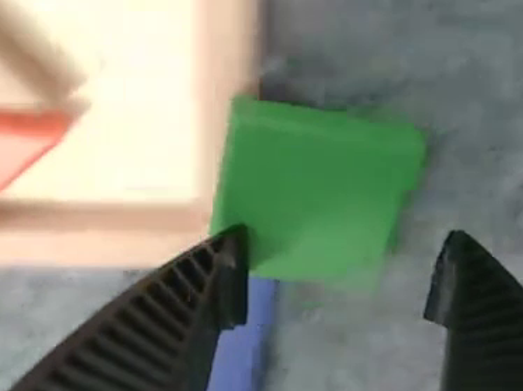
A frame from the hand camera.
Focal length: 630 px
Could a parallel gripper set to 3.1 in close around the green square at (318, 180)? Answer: Yep
